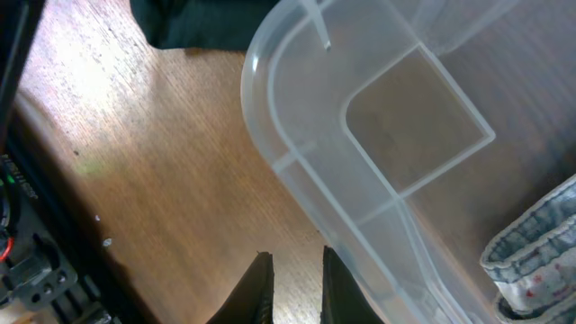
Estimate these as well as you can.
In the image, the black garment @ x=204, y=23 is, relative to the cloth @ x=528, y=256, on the left.
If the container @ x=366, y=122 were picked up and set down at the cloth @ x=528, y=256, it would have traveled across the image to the right.
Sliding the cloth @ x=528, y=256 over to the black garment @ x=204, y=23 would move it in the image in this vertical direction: up.
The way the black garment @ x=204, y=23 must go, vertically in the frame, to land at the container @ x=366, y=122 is down.
